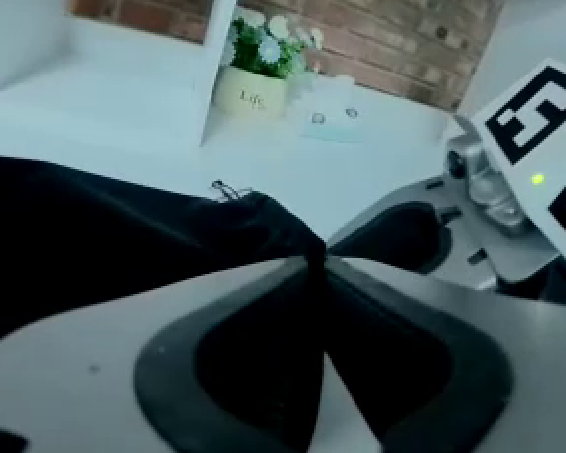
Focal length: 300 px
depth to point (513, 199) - 12.0 centimeters
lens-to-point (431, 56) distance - 65.1 centimeters
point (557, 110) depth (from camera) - 9.4 centimeters
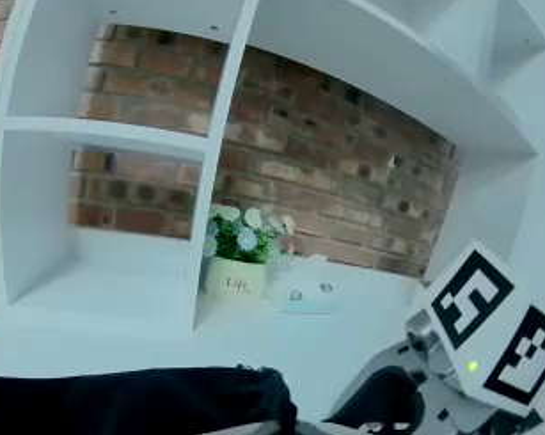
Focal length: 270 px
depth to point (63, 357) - 23.1 centimeters
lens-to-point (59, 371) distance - 20.8 centimeters
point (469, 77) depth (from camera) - 40.8 centimeters
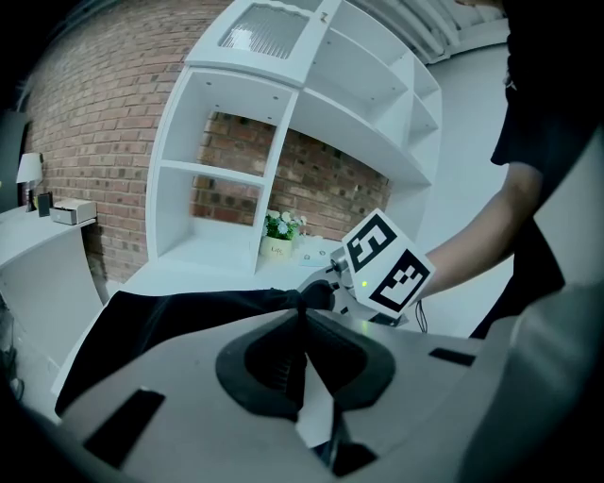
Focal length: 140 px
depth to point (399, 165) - 49.7 centimeters
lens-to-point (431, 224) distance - 52.0 centimeters
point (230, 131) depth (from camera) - 46.5 centimeters
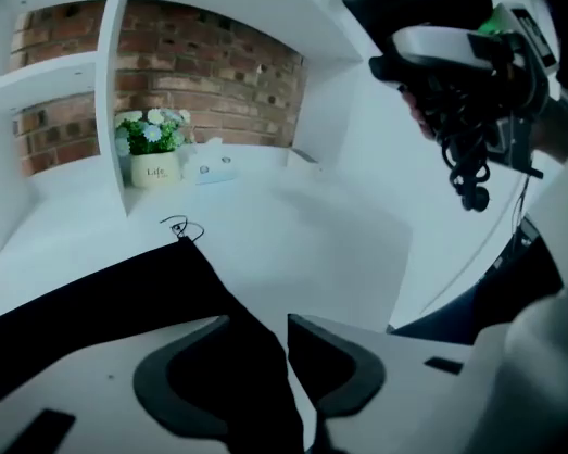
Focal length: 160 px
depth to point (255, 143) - 67.6 centimeters
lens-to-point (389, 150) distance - 51.0 centimeters
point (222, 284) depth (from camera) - 16.6 centimeters
